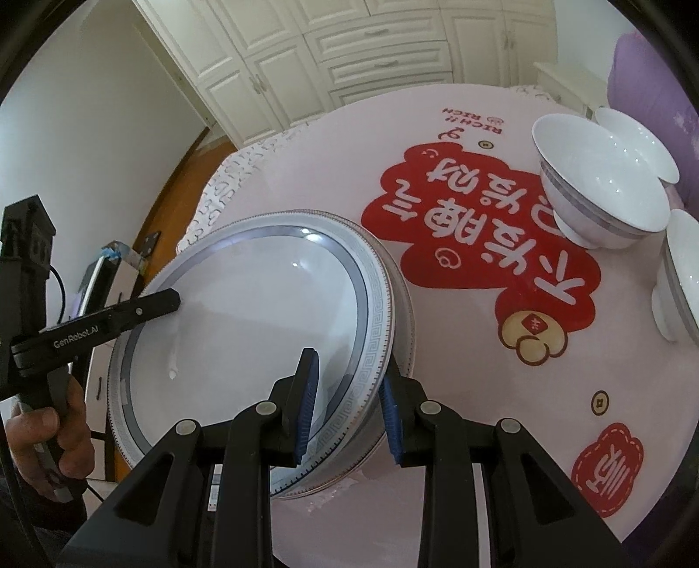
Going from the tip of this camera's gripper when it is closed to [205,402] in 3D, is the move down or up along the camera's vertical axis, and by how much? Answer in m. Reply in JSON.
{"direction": "down", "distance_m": 0.037}

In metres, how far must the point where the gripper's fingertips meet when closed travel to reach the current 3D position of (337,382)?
0.01

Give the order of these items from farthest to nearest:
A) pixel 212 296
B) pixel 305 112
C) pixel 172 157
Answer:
pixel 172 157 > pixel 305 112 > pixel 212 296

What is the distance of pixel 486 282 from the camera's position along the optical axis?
164 mm

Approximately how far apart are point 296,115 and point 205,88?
0.67 metres

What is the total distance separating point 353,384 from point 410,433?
39mm

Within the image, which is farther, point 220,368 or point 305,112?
point 305,112

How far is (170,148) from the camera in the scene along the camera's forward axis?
2.12 meters

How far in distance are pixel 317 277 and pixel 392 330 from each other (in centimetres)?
6.1

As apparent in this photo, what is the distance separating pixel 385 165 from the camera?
9.69 inches

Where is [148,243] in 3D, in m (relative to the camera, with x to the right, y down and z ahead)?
(-1.588, -0.365, 1.754)

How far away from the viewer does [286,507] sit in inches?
5.17

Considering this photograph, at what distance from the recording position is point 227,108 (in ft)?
4.57

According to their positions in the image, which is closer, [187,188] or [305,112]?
[305,112]

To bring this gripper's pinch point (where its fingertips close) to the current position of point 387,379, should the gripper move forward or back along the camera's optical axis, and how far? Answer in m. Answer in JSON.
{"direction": "back", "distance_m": 0.035}

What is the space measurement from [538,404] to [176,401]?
0.23 m

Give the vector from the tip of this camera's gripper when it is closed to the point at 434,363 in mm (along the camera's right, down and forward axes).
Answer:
(54, 9, 23)

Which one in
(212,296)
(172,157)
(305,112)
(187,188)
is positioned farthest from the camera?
(172,157)

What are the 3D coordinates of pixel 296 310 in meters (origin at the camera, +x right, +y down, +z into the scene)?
(-0.027, 0.013, 0.153)

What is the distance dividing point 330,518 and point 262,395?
93 mm

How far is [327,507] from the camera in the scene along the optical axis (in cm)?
12.6

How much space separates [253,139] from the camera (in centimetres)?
163.8

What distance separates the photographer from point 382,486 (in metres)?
0.12

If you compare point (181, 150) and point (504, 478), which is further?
point (181, 150)

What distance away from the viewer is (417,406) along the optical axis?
0.08 metres

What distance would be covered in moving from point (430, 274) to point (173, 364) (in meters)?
0.20

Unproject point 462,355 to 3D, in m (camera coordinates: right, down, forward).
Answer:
(0.072, 0.041, 0.149)
